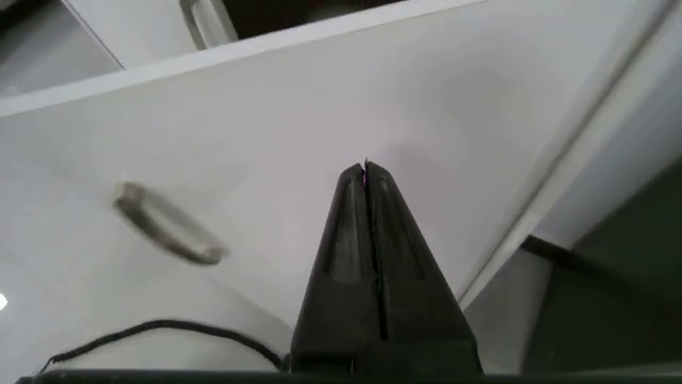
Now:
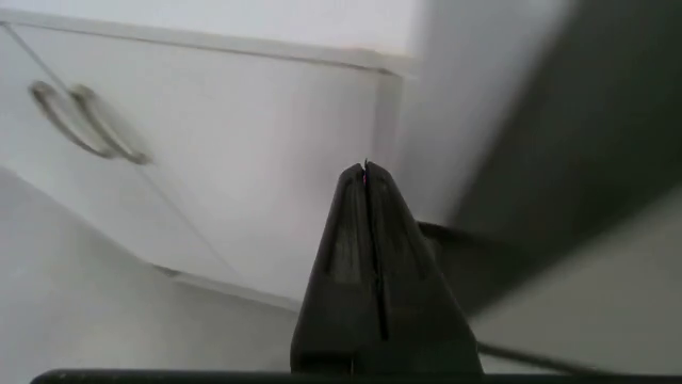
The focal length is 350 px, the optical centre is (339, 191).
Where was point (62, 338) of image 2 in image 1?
[168, 266]
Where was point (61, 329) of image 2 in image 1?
[168, 258]
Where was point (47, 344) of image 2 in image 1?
[156, 268]
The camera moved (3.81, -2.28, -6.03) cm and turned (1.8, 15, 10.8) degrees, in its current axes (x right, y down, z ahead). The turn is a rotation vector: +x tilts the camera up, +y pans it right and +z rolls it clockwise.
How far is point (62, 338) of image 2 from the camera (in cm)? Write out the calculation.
Match in image 1: (168, 266)
Lens distortion: small
Corrected for the turn = (168, 266) rotated by (-1.8, -15, -10.8) degrees = (56, 339)
Disparity in x = 56 − 62 = -6 px, too small to triangulate
Depth by eye ≈ 79.8 cm
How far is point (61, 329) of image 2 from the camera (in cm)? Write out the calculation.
Match in image 1: (168, 258)
Lens distortion: small
Corrected for the turn = (168, 258) rotated by (-1.8, -15, -10.8) degrees = (54, 330)
Disparity in x = 54 − 61 = -7 px, too small to triangulate
Depth by eye ≈ 81.0 cm
